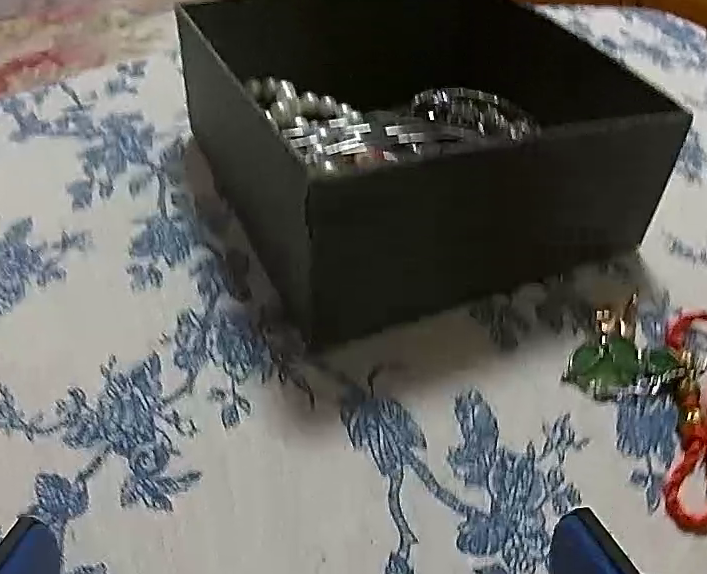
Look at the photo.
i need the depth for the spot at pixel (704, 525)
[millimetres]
approx. 132 mm
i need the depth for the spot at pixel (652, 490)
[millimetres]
approx. 139 mm
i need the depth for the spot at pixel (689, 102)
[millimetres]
approx. 308 mm
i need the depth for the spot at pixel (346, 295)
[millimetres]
approx. 152 mm
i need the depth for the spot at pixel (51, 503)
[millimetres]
approx. 127 mm
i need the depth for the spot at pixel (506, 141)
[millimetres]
approx. 138 mm
